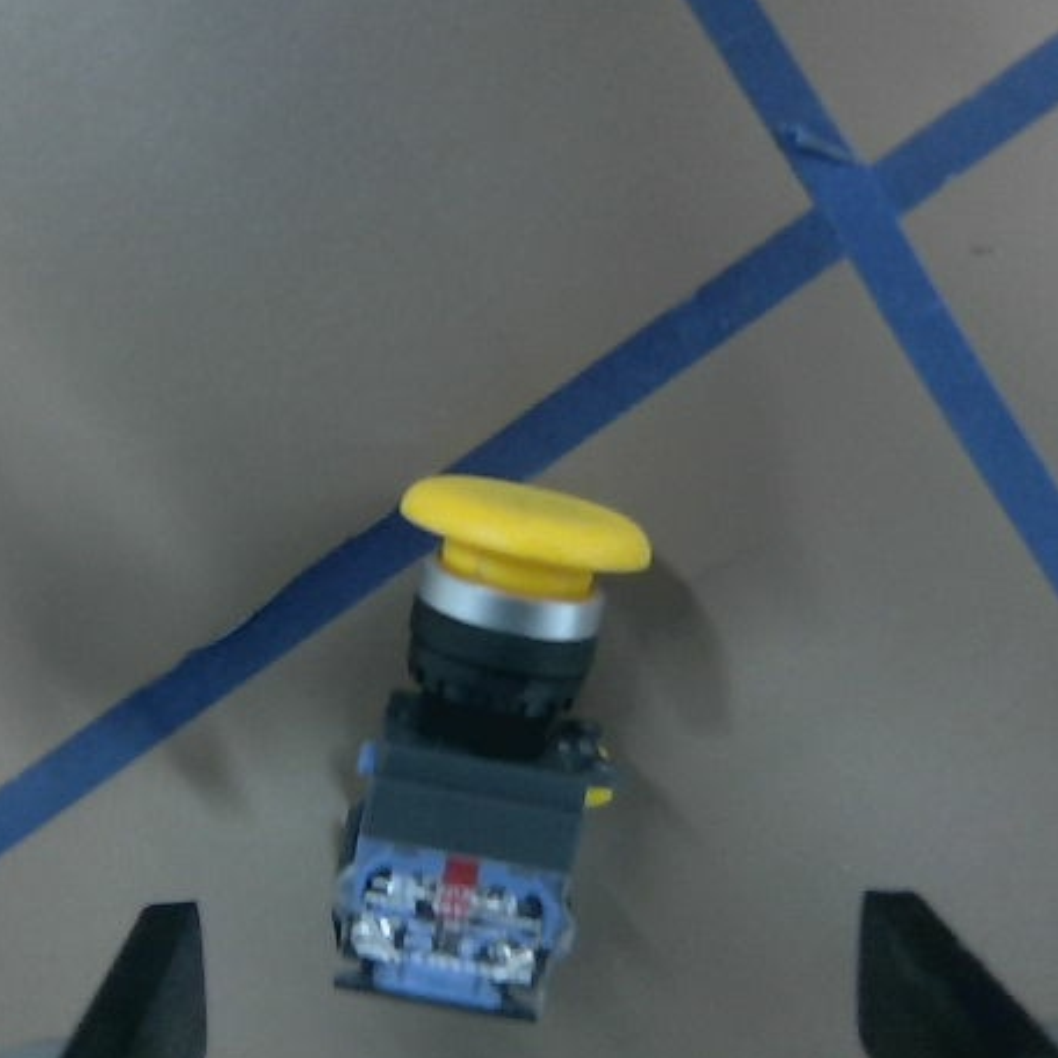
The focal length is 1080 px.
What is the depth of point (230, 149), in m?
0.181
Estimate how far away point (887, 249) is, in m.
0.184
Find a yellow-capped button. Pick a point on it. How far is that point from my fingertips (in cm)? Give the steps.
Where the fingertips would meet: at (521, 921), depth ≈ 16.0 cm
Yellow-capped button: at (527, 541), depth ≈ 15.4 cm
Ahead = object depth − fingertip depth = 15.4 − 16.0 = -0.6 cm
Right of the fingertips ≈ 0.0 cm
Down from the fingertips ≈ -5.7 cm
Straight-line distance = √(ahead² + right² + down²) = √((-0.6)² + 0.0² + (-5.7)²) = 5.7 cm
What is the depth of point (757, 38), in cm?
18.0
